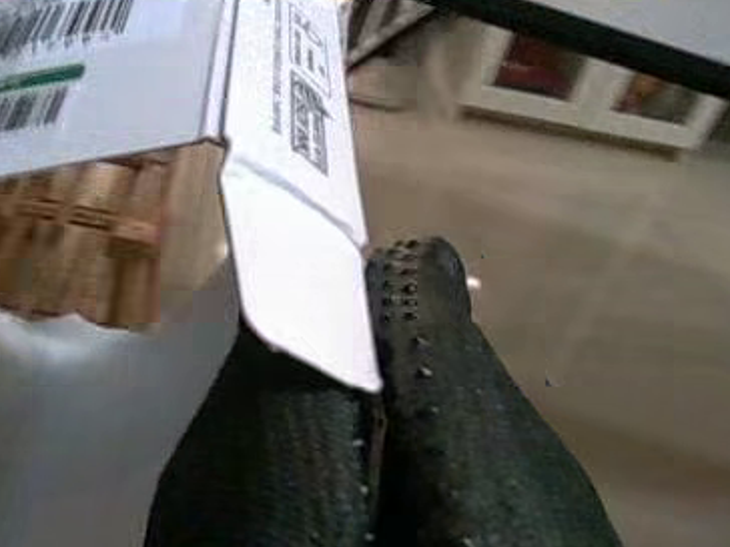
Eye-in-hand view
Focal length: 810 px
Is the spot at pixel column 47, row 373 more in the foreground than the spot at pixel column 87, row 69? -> No.
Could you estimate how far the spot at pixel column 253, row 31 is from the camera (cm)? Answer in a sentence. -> The spot at pixel column 253, row 31 sits about 10.1 cm away.
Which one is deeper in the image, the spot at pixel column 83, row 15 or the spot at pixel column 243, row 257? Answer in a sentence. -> The farther one is the spot at pixel column 83, row 15.
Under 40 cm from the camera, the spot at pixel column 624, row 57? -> No.
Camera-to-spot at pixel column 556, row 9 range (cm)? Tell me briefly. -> Depth: 58.1 cm.
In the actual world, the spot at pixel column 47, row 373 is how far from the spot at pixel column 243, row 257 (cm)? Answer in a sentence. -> I'd say 8.5 cm.
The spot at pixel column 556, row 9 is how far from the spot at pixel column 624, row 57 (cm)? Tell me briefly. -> 6.2 cm
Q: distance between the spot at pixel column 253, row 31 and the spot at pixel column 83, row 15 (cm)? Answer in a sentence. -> I get 2.4 cm.
